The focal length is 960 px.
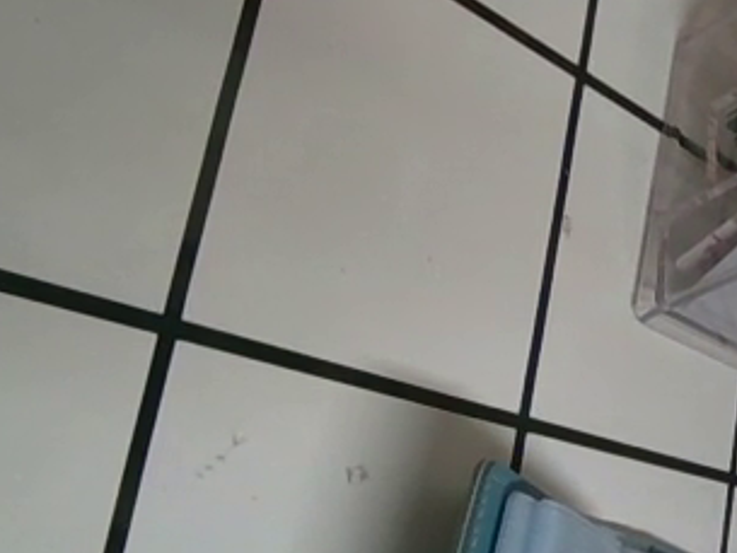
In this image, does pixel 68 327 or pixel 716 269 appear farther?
pixel 716 269

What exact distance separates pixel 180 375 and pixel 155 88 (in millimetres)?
56

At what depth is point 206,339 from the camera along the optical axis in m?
0.196

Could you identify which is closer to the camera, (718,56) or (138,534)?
(138,534)

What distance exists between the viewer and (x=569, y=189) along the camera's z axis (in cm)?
26.1

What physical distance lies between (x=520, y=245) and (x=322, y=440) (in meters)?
0.077

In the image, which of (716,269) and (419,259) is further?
(716,269)

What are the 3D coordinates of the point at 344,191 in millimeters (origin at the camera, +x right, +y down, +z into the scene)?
(-5, -19, 217)

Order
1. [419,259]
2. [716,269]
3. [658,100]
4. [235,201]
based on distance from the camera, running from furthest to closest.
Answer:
[658,100] > [716,269] > [419,259] > [235,201]

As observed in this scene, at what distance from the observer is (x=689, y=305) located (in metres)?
0.272

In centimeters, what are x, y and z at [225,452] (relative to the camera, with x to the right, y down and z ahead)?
(-2.8, 3.6, 19.7)

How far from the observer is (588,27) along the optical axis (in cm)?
27.0

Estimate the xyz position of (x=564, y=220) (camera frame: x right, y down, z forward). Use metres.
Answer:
(0.054, -0.015, 0.260)

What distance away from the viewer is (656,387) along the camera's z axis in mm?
279

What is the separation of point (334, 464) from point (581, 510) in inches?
3.28

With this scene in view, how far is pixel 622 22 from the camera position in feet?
0.914

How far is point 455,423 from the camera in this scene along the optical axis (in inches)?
9.15

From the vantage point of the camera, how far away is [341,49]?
8.64 inches

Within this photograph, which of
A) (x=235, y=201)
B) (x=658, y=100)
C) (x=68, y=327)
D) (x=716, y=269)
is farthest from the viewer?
(x=658, y=100)

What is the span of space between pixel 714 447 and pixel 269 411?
0.162 meters

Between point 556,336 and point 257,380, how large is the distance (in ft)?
0.298

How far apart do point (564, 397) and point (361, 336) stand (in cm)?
6.9

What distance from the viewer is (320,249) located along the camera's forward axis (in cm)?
21.3
